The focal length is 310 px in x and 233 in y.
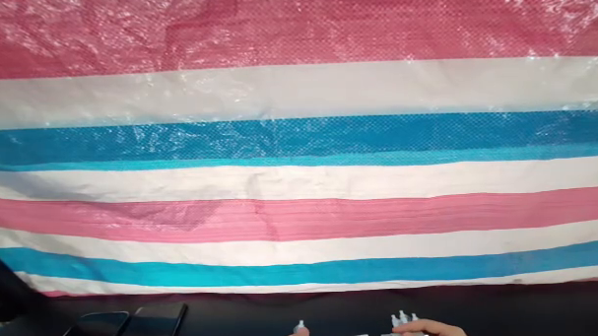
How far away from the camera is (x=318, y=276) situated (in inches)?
17.29

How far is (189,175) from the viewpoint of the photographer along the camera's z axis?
39.7 centimetres

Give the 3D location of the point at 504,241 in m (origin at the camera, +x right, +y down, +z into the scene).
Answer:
(0.283, 0.129, 0.375)

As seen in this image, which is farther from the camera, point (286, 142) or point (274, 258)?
point (274, 258)

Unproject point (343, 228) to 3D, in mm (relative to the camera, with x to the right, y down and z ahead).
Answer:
(57, 100, 382)

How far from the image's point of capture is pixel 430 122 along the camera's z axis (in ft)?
0.99

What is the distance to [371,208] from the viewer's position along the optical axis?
36.4cm

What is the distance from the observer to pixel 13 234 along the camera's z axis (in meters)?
0.50

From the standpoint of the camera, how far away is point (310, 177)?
0.36 metres

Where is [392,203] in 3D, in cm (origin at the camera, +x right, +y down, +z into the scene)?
(11.2, 5.4, 35.8)

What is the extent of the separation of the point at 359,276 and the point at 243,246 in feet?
0.60

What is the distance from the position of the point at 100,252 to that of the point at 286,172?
1.055ft

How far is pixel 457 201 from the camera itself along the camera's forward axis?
0.35 meters

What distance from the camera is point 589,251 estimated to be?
1.291ft

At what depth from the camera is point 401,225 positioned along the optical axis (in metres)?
0.37

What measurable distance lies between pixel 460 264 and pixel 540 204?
0.504 feet

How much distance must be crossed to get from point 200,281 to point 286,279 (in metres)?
0.13

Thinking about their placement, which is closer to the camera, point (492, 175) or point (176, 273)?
point (492, 175)

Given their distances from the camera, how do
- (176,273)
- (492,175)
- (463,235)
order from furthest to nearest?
(176,273) → (463,235) → (492,175)

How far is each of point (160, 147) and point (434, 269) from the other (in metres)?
0.41

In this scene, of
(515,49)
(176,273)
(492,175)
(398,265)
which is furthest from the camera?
(176,273)

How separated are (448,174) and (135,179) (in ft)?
1.21

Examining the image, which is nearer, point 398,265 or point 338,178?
point 338,178
